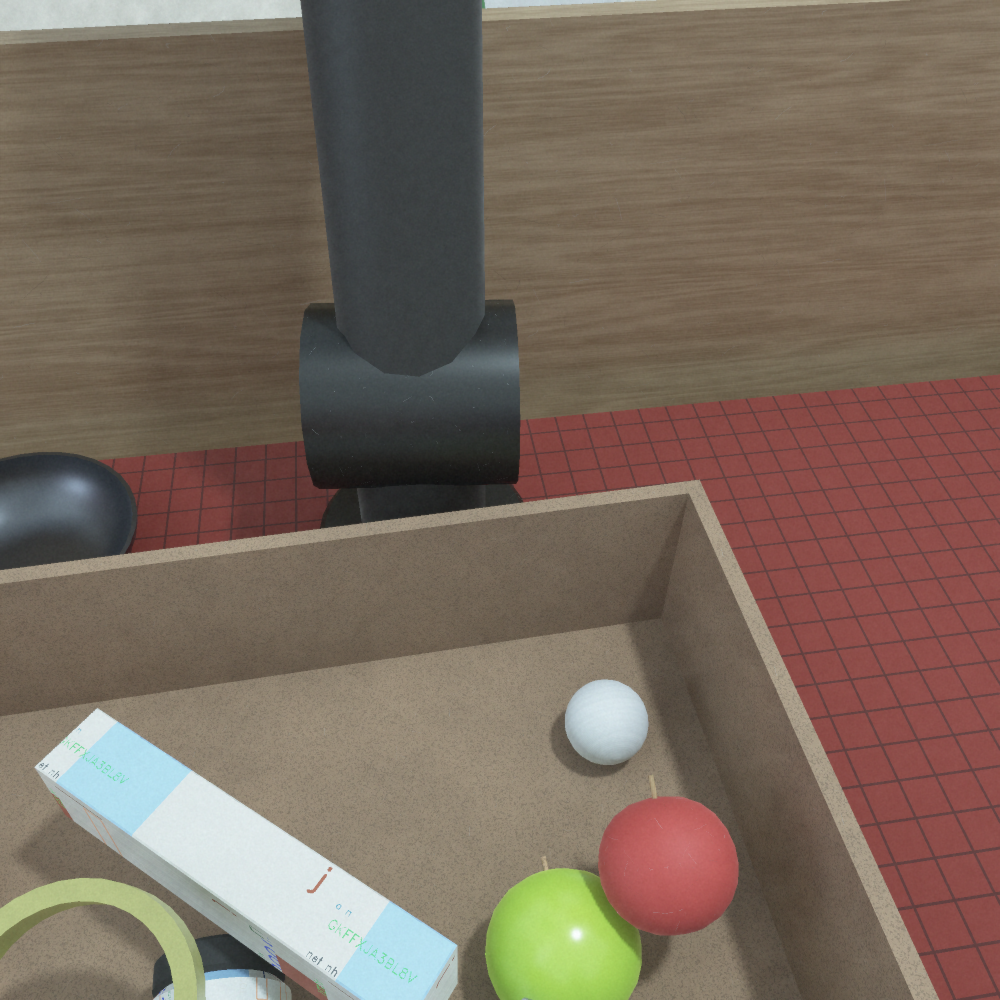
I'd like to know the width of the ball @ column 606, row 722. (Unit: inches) 1.8 inches
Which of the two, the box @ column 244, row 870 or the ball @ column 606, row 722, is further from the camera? The ball
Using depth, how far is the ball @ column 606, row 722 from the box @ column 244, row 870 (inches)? 8.1 inches
